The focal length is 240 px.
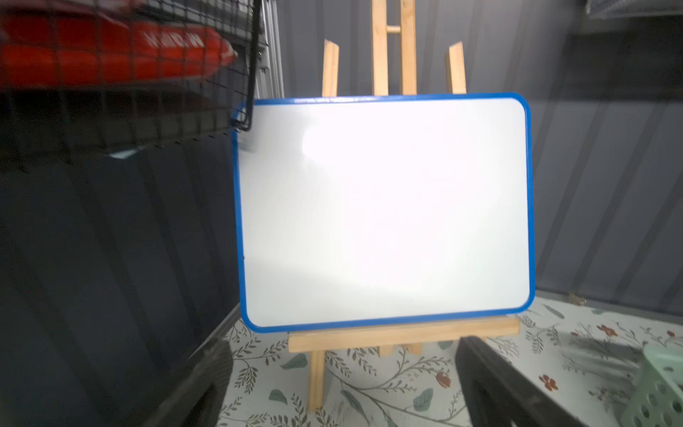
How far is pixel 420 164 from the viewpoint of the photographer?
0.790 ft

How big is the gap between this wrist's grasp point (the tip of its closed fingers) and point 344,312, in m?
0.148

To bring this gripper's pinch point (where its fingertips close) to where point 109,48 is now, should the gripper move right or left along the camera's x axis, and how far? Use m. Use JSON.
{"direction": "left", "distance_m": 0.093}

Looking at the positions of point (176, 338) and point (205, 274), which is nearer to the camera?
point (176, 338)

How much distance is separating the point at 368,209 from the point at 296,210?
0.232 ft

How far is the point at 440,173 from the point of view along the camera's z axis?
24.2 centimetres

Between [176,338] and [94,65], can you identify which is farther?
[176,338]

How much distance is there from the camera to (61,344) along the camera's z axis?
0.715 feet

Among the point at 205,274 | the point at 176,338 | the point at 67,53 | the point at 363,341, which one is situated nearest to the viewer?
the point at 67,53

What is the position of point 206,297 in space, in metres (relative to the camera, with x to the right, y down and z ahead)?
(-0.204, 0.120, 0.362)

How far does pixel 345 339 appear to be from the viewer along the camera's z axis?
0.223m

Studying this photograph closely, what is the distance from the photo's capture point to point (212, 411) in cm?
8.3

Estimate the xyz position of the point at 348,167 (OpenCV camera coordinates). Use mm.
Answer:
(8, -42, 238)

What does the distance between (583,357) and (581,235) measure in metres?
0.177

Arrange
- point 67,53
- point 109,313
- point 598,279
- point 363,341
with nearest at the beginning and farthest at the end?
point 67,53, point 363,341, point 109,313, point 598,279

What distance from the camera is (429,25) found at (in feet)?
1.114

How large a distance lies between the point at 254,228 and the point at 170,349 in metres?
0.224

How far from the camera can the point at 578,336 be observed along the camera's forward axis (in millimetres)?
311

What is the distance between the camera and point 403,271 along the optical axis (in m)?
0.241

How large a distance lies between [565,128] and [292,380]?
1.549 ft

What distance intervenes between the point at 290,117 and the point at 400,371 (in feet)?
0.951

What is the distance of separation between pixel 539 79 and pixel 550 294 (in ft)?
0.999

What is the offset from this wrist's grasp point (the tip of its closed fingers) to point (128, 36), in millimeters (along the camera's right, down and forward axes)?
(-88, -119, 4)

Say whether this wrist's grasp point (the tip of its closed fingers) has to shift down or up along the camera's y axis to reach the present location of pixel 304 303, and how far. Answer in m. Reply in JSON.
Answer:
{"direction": "down", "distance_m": 0.033}

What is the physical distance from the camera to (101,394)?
0.250 meters

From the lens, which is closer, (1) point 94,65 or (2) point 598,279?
(1) point 94,65

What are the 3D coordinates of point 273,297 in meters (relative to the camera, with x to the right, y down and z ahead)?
(-0.066, 0.078, 0.234)
